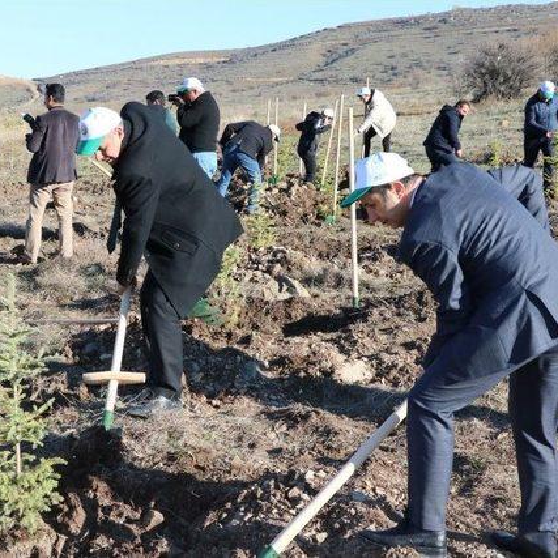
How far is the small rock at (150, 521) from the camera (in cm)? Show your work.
Opposite edges: (139, 519), (164, 519)
Physical span ≈ 11.9 cm
Apparent span = 164 − 139 = 25 px
Focal length ≈ 920 px
Depth = focal length × physical span ÷ apparent span = 920 × 11.9 ÷ 25 = 437.9 cm
